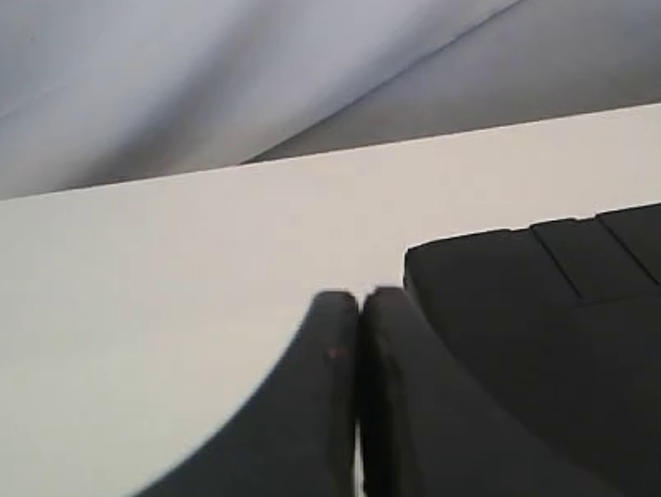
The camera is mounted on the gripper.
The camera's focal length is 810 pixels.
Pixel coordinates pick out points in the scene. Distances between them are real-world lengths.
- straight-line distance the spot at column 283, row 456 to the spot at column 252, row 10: 34.6 inches
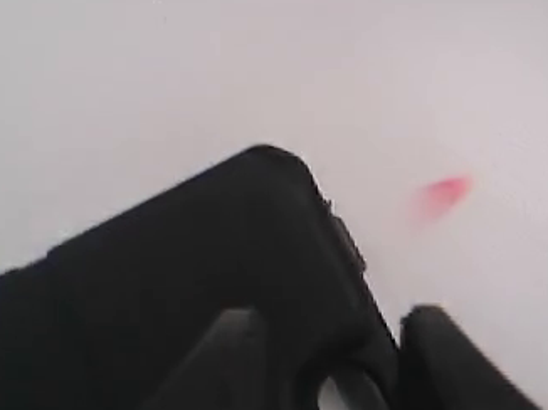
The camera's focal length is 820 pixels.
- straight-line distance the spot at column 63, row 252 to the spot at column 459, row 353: 9.1 inches
